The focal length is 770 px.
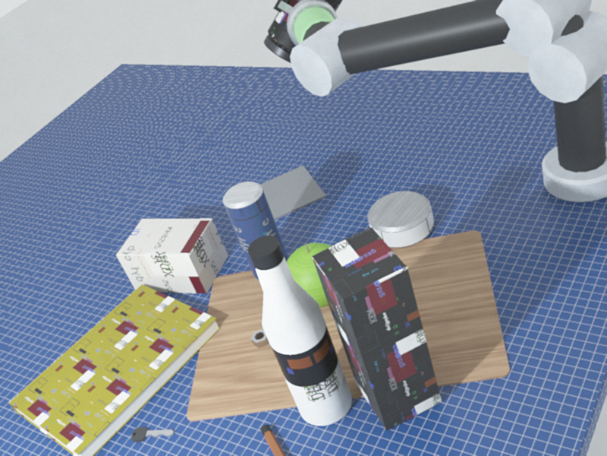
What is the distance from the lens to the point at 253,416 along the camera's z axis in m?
0.865

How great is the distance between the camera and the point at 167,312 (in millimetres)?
1015

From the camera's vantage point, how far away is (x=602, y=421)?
175.7cm

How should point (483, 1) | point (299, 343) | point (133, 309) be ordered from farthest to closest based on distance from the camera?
1. point (133, 309)
2. point (483, 1)
3. point (299, 343)

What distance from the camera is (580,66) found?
2.847 feet

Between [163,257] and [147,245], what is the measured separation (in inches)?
1.56

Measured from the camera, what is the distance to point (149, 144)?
1443 mm

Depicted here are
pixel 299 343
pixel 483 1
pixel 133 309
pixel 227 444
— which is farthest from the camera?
pixel 133 309

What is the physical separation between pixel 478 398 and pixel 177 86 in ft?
3.409

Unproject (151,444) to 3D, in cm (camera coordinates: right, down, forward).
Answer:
(-17.3, 24.5, 87.5)

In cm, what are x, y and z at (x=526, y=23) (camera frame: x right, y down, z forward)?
(25.6, -23.4, 88.7)

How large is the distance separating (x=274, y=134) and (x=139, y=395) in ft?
1.909

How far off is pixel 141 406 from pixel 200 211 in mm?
383

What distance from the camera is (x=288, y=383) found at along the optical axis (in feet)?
2.634

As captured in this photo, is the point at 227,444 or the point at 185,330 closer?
the point at 227,444

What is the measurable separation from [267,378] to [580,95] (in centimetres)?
49.1

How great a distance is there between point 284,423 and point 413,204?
34.6 centimetres

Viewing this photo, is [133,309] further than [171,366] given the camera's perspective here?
Yes

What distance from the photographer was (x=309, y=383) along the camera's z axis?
2.574ft

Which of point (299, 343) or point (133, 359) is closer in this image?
point (299, 343)

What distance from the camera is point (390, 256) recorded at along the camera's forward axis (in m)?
0.711

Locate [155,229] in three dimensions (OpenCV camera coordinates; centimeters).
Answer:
(-20.7, 0.3, 108.3)

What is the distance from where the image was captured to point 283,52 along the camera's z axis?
1.238m
